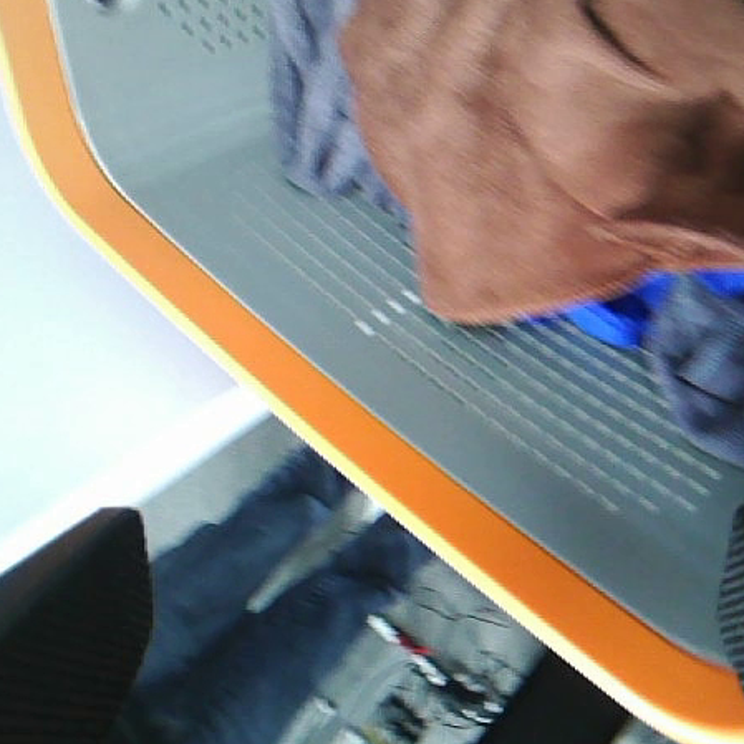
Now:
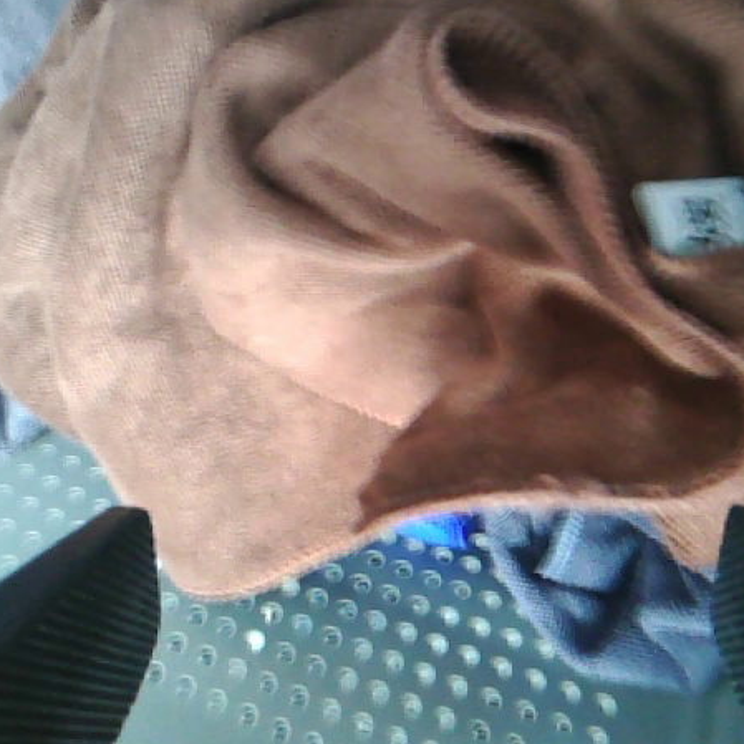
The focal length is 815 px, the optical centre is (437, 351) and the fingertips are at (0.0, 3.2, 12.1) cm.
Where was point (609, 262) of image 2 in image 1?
out of view
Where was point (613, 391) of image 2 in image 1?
out of view
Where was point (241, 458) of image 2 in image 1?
[499, 221]
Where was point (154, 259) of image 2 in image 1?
[493, 52]
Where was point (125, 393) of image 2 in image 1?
[444, 141]
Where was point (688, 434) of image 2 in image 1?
out of view
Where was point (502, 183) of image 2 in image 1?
out of view
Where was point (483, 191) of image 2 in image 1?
[739, 33]
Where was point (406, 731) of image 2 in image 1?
[562, 441]
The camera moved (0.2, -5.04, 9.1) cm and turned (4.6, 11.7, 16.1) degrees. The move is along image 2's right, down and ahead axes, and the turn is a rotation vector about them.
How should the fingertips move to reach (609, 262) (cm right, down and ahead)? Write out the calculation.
In image 1: out of view, so can't triangulate
Depth ≈ 14.0 cm
Right of the camera = (x - centre x) × depth / focal length = (609 - 437) × 14.0 / 815 = 3.0 cm
Down from the camera = (y - centre y) × depth / focal length = (262 - 351) × 14.0 / 815 = -1.5 cm
Offset = (right, down, depth) - fingertips = (3.0, -1.5, 14.0) - (0.0, 3.2, 12.1) = (3.0, -4.7, 1.9) cm
Between the fingers? no
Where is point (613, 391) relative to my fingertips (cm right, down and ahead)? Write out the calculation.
In image 1: out of view, so can't triangulate
Depth ≈ 16.7 cm
Right of the camera = (x - centre x) × depth / focal length = (613 - 437) × 16.7 / 815 = 3.6 cm
Down from the camera = (y - centre y) × depth / focal length = (391 - 351) × 16.7 / 815 = 0.8 cm
Offset = (right, down, depth) - fingertips = (3.6, 0.8, 16.7) - (0.0, 3.2, 12.1) = (3.6, -2.4, 4.6) cm
Between the fingers? no
